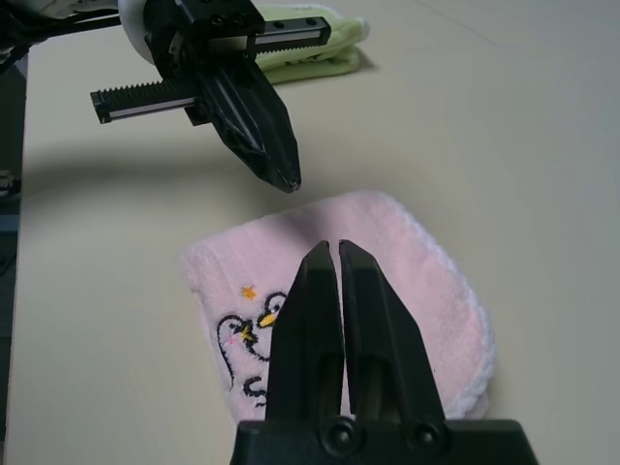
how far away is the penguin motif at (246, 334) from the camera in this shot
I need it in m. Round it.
Approximately 0.24 m
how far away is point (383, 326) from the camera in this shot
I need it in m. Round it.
Approximately 0.09 m
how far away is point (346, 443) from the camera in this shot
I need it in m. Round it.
Approximately 0.06 m
